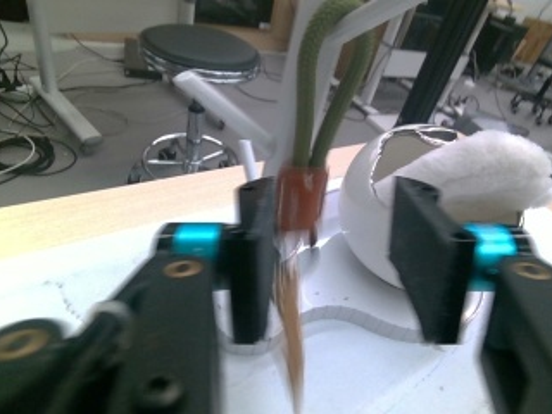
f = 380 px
1. distance from camera to the surface at [490, 181] in cm? Reply in plain English.
It's roughly 21 cm from the lens.
2. Depth estimate for the surface at [544, 102], please. In cm, please. Reply in plain English.
It's roughly 316 cm from the lens.
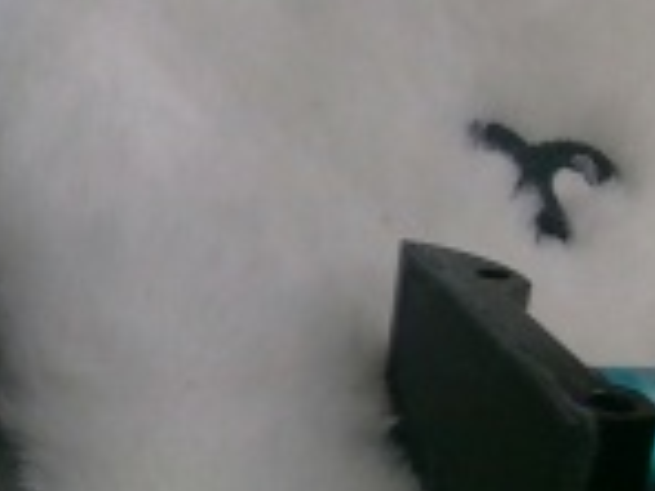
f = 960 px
3. distance from camera to the pompom near [219, 227] in cm? Reply in plain English.
It's roughly 11 cm from the lens.
4. Depth estimate for the surface at [475, 183], please. In cm, please. Reply in plain English.
It's roughly 13 cm from the lens.
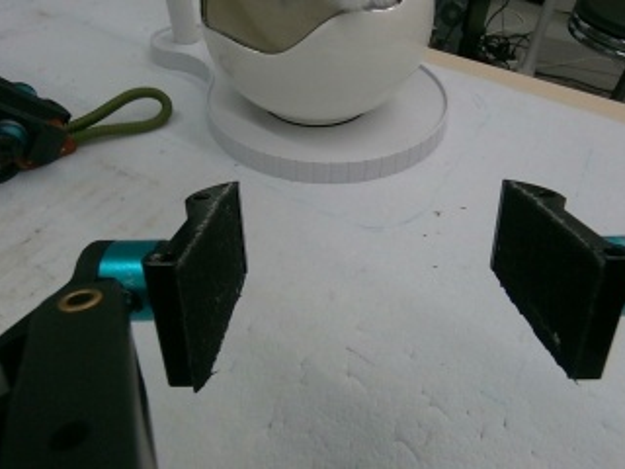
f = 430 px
5. distance from camera to the surface at [327, 256] in cm? Reply in plain English.
It's roughly 21 cm from the lens.
6. Depth estimate for the surface at [237, 346], please. In cm, please. Reply in plain English.
It's roughly 18 cm from the lens.
